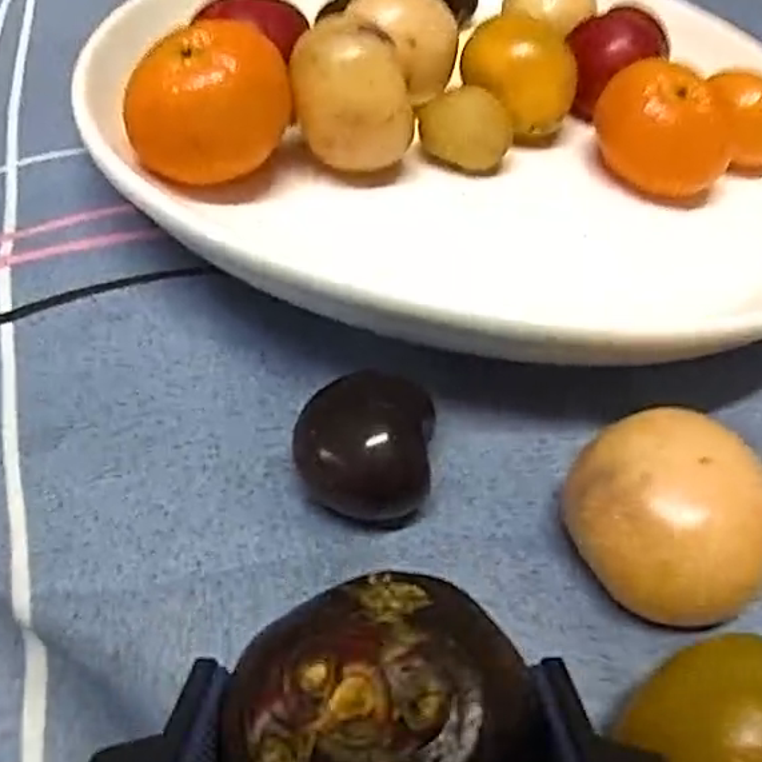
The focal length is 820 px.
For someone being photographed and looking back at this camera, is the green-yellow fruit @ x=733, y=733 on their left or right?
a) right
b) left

b

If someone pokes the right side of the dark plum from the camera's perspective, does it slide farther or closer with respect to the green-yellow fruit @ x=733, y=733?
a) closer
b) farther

b

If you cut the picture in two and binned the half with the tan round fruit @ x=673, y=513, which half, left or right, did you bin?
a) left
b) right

b

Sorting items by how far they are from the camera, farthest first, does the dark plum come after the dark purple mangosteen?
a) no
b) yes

a

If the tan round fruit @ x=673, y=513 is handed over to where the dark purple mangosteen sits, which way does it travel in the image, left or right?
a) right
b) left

b

